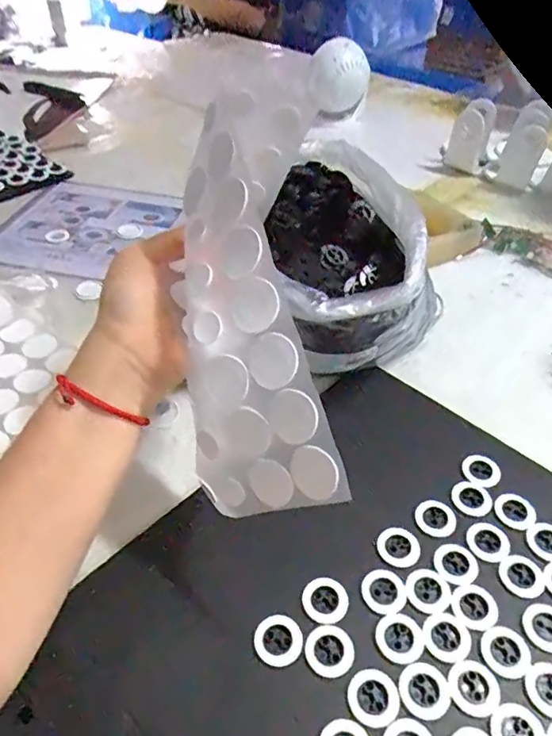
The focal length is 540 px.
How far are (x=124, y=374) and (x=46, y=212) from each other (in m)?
0.482

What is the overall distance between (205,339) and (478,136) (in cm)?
65.9

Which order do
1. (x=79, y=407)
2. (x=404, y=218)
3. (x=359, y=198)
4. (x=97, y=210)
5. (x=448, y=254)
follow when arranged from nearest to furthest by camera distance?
(x=79, y=407) < (x=404, y=218) < (x=359, y=198) < (x=448, y=254) < (x=97, y=210)

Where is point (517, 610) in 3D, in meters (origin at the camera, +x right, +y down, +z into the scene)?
(0.154, 0.154, 0.345)

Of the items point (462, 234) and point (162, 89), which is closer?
point (462, 234)

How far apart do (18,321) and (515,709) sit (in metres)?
0.486

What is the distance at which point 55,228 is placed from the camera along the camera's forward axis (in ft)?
2.249

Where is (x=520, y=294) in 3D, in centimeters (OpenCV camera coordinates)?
(27.3, -8.2, 60.5)

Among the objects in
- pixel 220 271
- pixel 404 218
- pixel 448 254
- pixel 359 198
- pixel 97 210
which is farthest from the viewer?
pixel 97 210

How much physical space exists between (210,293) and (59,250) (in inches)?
17.50

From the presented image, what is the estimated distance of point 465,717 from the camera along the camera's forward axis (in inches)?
11.90

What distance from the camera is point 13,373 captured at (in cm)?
46.4

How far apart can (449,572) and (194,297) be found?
0.804 feet

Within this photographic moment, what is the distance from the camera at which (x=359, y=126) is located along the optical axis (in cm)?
91.2

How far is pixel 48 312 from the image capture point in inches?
21.13

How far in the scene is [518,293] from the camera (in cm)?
60.8

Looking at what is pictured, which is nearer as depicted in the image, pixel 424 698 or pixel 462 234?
pixel 424 698

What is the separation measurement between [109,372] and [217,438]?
0.081m

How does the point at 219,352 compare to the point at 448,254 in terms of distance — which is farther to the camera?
the point at 448,254

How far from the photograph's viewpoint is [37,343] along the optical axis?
0.488 meters

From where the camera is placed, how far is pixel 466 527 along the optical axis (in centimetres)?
38.6

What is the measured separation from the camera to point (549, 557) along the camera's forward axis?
371mm

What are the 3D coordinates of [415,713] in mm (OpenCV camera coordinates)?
(78, 193, 304)
